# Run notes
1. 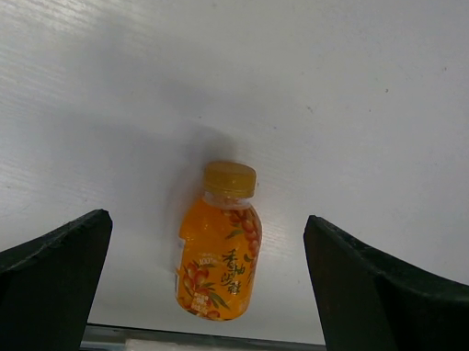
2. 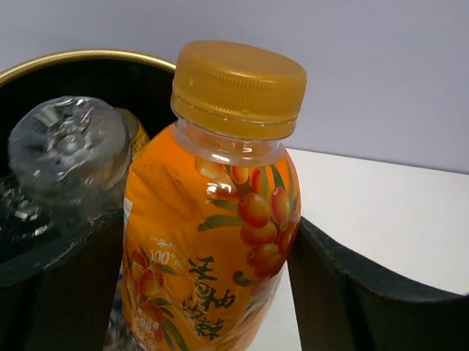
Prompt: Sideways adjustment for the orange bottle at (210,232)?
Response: 0.4 centimeters to the right.

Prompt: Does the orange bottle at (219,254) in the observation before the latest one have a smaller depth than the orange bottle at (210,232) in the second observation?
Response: Nope.

